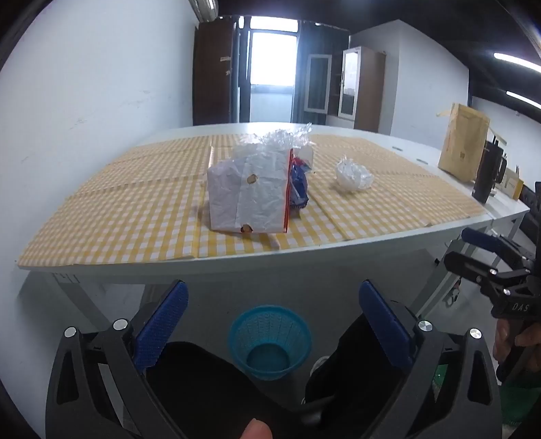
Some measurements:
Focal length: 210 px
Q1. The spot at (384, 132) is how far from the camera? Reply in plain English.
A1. Seen from the camera, the spot at (384, 132) lies at a depth of 2384 mm.

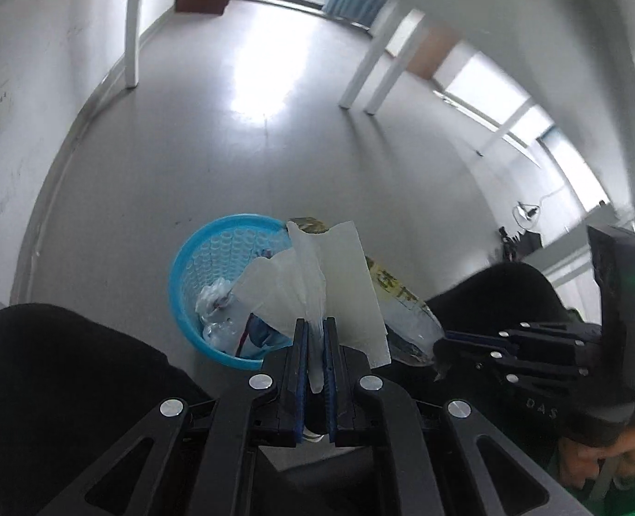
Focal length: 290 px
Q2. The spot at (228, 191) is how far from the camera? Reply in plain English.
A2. Seen from the camera, the spot at (228, 191) lies at a depth of 814 mm.

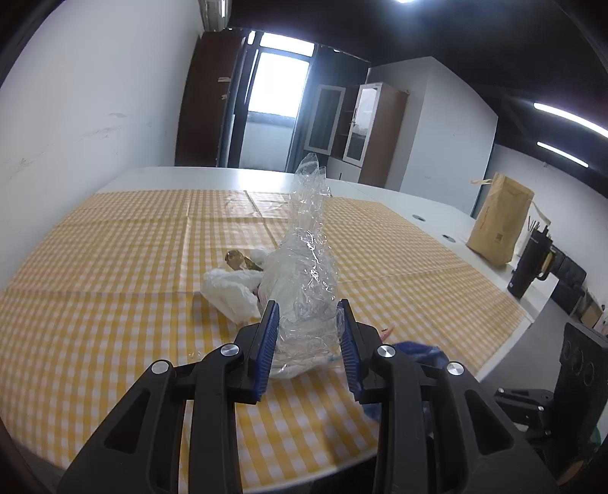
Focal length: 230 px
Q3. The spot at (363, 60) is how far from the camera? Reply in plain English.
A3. Seen from the camera, the spot at (363, 60) lies at a depth of 2746 mm.

